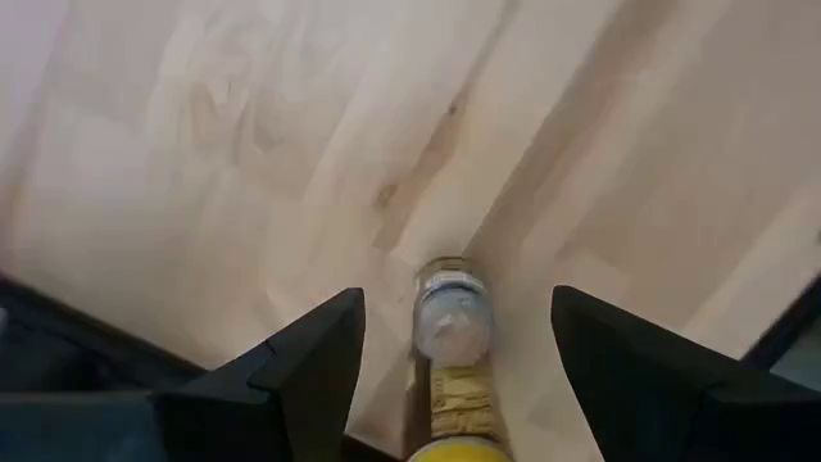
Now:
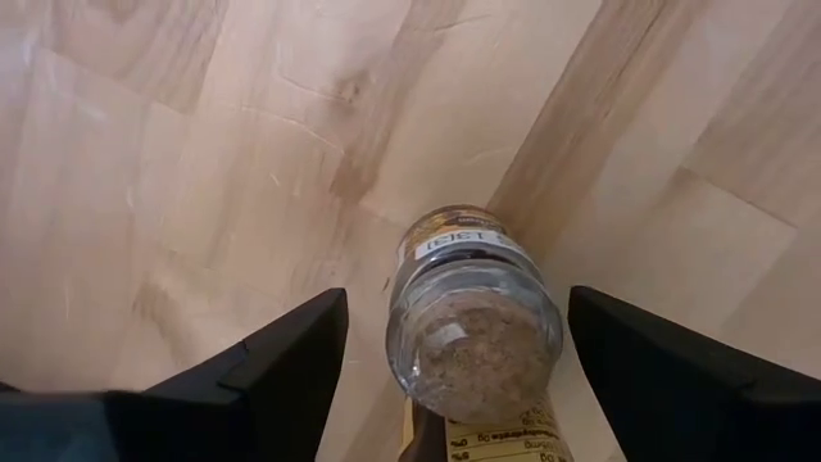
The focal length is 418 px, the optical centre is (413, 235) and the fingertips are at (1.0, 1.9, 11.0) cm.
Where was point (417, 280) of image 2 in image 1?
[427, 298]
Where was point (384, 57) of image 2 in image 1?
[406, 178]
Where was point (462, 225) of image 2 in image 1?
[451, 269]
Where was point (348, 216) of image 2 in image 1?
[383, 260]
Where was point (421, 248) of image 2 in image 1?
[425, 281]
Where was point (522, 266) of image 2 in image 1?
[481, 294]
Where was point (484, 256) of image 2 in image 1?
[462, 287]
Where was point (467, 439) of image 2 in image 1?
[442, 377]
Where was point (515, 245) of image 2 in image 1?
[478, 281]
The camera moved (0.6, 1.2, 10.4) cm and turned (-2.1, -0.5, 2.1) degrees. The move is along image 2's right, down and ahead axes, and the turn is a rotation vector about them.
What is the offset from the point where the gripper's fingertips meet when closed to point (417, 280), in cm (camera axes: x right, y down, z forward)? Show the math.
Match in image 1: (427, 298)
Lens distortion: small, but the parallax is too slight for a reliable depth
Depth ≈ 9.5 cm
Right of the camera = (x − centre x) × depth / focal length = (417 − 413) × 9.5 / 418 = 0.1 cm
Down from the camera = (y − centre y) × depth / focal length = (280 − 235) × 9.5 / 418 = 1.0 cm
From the fingertips = (right, down, depth) − fingertips = (0.1, 1.0, 9.5) − (1.0, 1.9, 11.0) = (-0.9, -0.9, -1.5) cm
Is that point where the fingertips would close? maybe
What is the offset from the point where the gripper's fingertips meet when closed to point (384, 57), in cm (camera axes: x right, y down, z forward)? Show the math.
Match in image 1: (406, 178)
Lens distortion: small
Without the rotation = (406, 178) rotated by (2.1, 0.5, -2.1) degrees = (407, 163)
Shift in y = 163 − 57 = 106 px
Pixels from centre = 163 − 235 = -72 px
Depth = (focal length × move down − pixels from centre × move ahead) / shift = (418 × 1.2 − (-72) × 10.4) / 106 = (501.6 − (-748.8)) / 106 = 1250.4 / 106 = 11.8 cm
Right of the camera = (x − centre x) × depth / focal length = (384 − 413) × 11.8 / 418 = -0.8 cm
Down from the camera = (y − centre y) × depth / focal length = (57 − 235) × 11.8 / 418 = -5.0 cm
From the fingertips = (right, down, depth) − fingertips = (-0.8, -5.0, 11.8) − (1.0, 1.9, 11.0) = (-1.8, -6.9, 0.8) cm
Is that point where the fingertips would close? no
